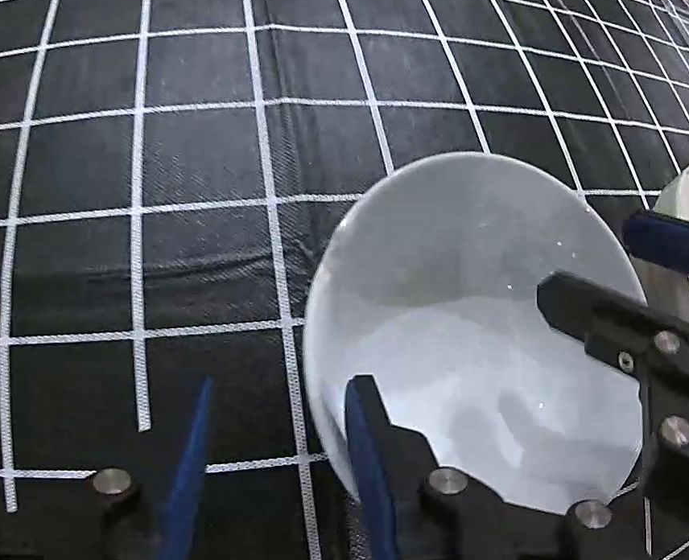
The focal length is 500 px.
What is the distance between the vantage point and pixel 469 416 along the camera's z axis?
16.1 centimetres

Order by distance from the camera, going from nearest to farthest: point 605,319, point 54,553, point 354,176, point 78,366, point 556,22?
point 54,553
point 605,319
point 78,366
point 354,176
point 556,22

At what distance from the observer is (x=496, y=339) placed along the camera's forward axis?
0.170m

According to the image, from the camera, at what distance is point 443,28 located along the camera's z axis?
9.45 inches

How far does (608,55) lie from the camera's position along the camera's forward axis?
10.89 inches

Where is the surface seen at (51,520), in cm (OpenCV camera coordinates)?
(-4.5, 3.9, 6.1)

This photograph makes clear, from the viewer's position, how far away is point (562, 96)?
0.246m

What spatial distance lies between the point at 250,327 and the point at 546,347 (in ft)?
0.343

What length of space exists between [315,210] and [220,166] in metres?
0.040

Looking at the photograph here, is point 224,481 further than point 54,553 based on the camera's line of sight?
Yes

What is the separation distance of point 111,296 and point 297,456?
8.4 cm

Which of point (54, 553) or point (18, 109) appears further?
point (18, 109)

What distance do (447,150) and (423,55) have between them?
0.058 metres

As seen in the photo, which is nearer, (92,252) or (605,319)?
(605,319)

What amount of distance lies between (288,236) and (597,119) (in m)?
0.197

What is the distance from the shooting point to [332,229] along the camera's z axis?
18.5 centimetres

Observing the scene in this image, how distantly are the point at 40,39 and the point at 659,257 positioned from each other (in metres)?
0.279

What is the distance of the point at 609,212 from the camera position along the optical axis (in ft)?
0.738

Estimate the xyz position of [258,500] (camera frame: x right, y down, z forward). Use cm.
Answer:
(-2.6, 7.2, 14.8)

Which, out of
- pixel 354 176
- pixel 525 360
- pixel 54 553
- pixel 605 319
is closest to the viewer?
pixel 54 553

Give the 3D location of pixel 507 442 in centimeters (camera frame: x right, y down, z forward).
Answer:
(5.6, 5.5, 15.5)

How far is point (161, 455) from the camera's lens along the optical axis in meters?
0.082

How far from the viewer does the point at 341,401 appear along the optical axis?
124 millimetres
